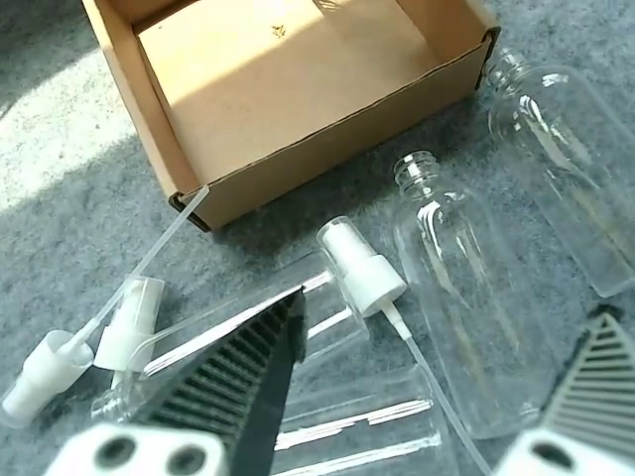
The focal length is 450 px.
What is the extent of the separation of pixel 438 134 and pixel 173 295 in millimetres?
148

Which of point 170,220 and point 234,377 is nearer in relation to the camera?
point 234,377

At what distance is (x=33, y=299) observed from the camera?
22.3cm

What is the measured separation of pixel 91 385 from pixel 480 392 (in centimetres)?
16.9

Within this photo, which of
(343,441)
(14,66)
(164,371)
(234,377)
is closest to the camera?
(234,377)

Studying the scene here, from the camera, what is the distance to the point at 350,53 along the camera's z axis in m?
0.239

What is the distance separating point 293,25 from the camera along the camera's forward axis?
25.1 cm

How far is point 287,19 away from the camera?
0.831 ft

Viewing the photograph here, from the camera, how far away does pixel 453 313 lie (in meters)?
0.189

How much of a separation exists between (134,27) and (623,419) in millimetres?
296

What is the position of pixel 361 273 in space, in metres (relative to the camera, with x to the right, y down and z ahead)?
(0.019, 0.015, 0.185)

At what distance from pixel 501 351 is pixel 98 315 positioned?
17.0 centimetres

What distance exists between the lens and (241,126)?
9.26 inches

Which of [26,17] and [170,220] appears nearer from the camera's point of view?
[170,220]

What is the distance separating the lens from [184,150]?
23.5 centimetres

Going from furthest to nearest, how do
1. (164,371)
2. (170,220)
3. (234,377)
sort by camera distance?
(170,220), (164,371), (234,377)

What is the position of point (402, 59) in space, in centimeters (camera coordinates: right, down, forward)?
(4.4, -9.3, 23.3)

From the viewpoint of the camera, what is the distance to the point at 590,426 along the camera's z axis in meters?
0.076

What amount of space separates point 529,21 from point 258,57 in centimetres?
14.2

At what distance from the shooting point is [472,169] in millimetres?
208

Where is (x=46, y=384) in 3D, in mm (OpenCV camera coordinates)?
(-115, 62, 191)

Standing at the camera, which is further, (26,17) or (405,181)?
(26,17)

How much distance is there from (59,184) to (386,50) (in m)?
0.190
